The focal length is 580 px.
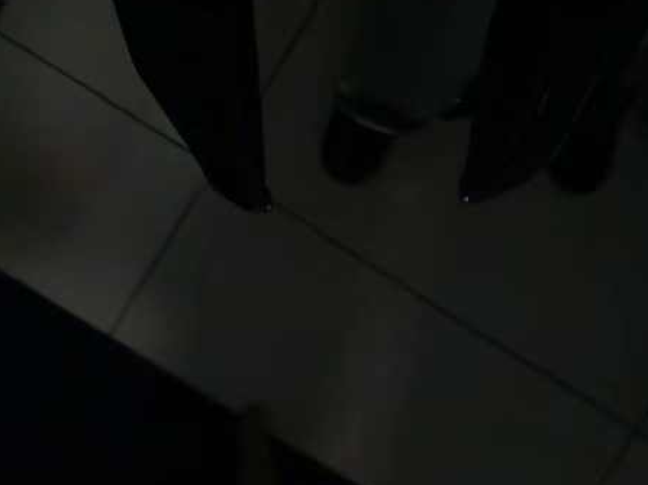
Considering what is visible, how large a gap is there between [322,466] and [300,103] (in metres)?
0.427

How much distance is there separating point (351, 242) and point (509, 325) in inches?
8.22

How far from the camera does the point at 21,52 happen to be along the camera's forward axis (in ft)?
2.157

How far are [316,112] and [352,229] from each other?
0.140 metres

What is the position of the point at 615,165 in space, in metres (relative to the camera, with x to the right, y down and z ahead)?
(0.333, -0.088, 0.659)

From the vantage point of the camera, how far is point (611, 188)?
2.170 ft

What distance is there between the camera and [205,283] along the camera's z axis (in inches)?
26.27

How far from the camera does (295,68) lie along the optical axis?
25.96 inches

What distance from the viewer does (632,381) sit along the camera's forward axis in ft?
2.200

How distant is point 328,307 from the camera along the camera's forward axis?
667 millimetres

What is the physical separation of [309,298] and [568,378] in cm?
32.1

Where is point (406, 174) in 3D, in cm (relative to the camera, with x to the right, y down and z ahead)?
(9.5, -7.8, 66.1)

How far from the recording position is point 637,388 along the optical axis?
2.201 feet

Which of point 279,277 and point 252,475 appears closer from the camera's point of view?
point 252,475

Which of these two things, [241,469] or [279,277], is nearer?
[241,469]

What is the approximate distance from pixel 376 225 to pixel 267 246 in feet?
0.421

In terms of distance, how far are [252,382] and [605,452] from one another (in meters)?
0.429

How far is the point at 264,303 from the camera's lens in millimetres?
668

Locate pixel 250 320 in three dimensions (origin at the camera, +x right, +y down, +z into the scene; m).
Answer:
(-0.086, 0.092, 0.668)

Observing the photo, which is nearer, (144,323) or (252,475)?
(252,475)

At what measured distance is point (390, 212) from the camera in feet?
2.178
